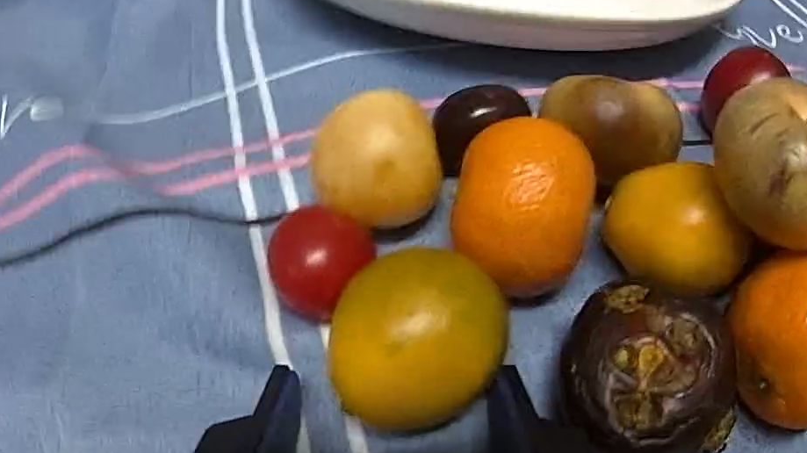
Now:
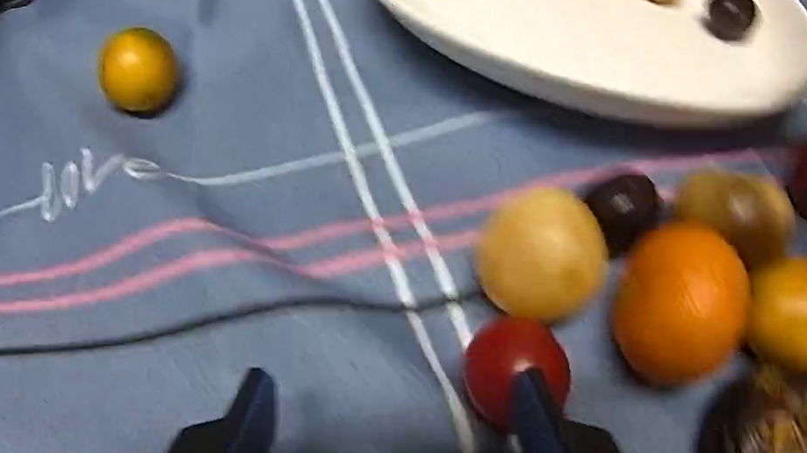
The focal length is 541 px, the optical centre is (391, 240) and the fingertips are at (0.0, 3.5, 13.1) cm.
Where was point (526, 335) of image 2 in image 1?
[326, 225]
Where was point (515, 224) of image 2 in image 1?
[338, 122]
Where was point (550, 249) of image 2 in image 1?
[366, 142]
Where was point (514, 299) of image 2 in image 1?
[328, 194]
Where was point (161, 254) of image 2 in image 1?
[46, 180]
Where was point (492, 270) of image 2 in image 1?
[315, 170]
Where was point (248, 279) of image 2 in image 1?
[107, 196]
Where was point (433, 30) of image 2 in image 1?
out of view
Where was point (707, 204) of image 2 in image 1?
[564, 101]
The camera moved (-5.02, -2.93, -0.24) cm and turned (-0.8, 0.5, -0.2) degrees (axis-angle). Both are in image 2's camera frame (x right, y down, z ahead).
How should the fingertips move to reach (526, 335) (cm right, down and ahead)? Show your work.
Same point in image 1: (326, 225)
Lens distortion: small
Without the rotation = (326, 225) rotated by (0.8, -0.5, 0.2) degrees = (321, 217)
Shift in x = 321 − 526 = -205 px
Pixels from centre = 321 − 391 = -70 px
Depth = (focal length × move right − pixels from centre × move ahead) ÷ shift = (541 × (-5.02) − (-70) × (-0.24)) ÷ (-205) = (-2715.82 − 16.8) ÷ (-205) = -2732.62 ÷ (-205) = 13.3 cm
Right of the camera ≈ 3.5 cm
Down from the camera ≈ 2.4 cm
From the fingertips = (right, down, depth) − fingertips = (3.5, 2.4, 13.3) − (0.0, 3.5, 13.1) = (3.5, -1.1, 0.2) cm
If I closed now, would that point be between the fingertips? maybe
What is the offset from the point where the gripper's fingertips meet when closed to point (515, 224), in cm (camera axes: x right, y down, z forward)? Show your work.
Same point in image 1: (338, 122)
Lens distortion: small
Without the rotation = (338, 122) rotated by (0.8, -0.5, 0.2) degrees = (333, 114)
Shift in x = 333 − 515 = -182 px
Pixels from centre = 333 − 391 = -58 px
Depth = (focal length × move right − pixels from centre × move ahead) ÷ shift = (541 × (-5.02) − (-58) × (-0.24)) ÷ (-182) = (-2715.82 − 13.92) ÷ (-182) = -2729.74 ÷ (-182) = 15.0 cm
Right of the camera = (x − centre x) × depth ÷ focal length = (515 − 391) × 15.0 ÷ 541 = 3.4 cm
Down from the camera = (y − centre y) × depth ÷ focal length = (224 − 240) × 15.0 ÷ 541 = -0.4 cm
From the fingertips = (right, down, depth) − fingertips = (3.4, -0.4, 15.0) − (0.0, 3.5, 13.1) = (3.4, -3.9, 1.9) cm
If I closed now, would that point be between the fingertips? no
